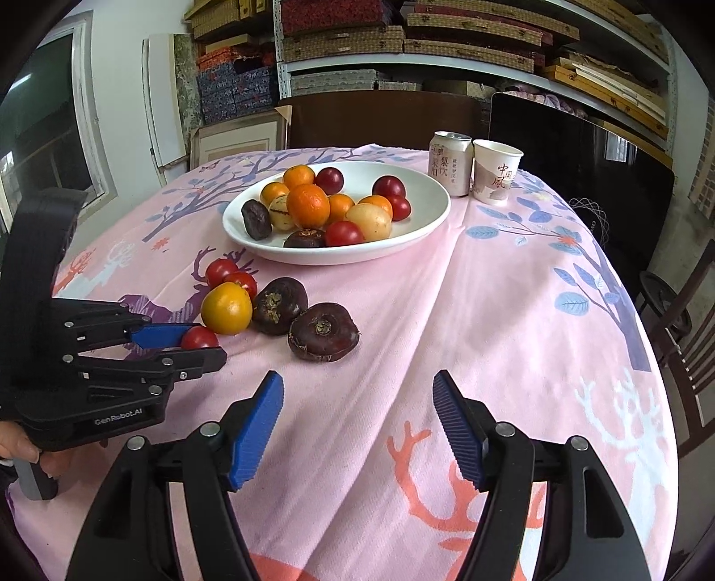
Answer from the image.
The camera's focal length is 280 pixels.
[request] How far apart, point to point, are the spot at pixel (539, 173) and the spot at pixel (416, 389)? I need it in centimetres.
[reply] Approximately 108.4 cm
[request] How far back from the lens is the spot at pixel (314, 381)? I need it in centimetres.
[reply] Approximately 16.6 cm
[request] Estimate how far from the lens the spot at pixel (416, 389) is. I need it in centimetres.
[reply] Approximately 15.6 cm
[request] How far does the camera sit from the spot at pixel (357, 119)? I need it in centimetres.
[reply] Approximately 98.7 cm
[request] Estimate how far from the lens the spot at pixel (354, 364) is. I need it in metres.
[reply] Approximately 0.174 m
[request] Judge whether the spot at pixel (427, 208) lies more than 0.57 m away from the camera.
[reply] No
